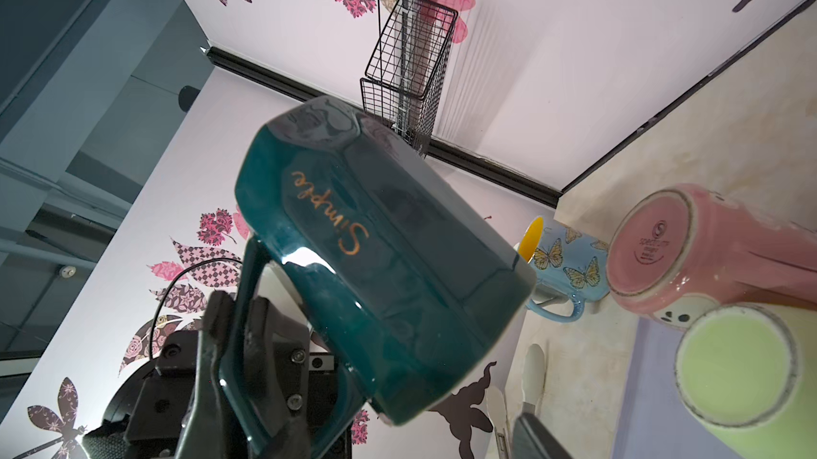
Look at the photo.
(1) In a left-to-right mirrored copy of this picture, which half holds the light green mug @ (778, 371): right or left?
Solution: left
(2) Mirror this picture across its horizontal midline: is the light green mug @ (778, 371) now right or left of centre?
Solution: right
